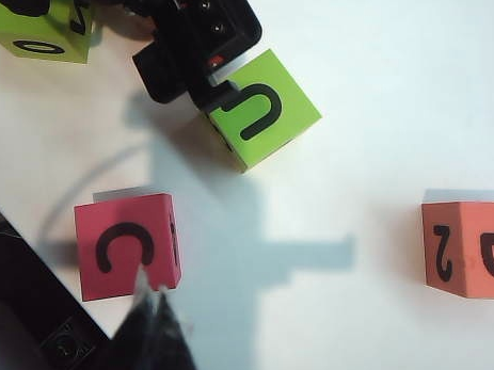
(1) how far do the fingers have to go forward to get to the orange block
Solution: 5.0 inches forward.
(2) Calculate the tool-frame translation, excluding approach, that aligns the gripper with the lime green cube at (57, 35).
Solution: Shift 3.1 inches to the left and 1.1 inches down.
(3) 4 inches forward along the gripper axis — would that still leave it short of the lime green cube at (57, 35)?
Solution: Yep
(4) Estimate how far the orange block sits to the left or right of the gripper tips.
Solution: It comes to 6.1 inches to the right.
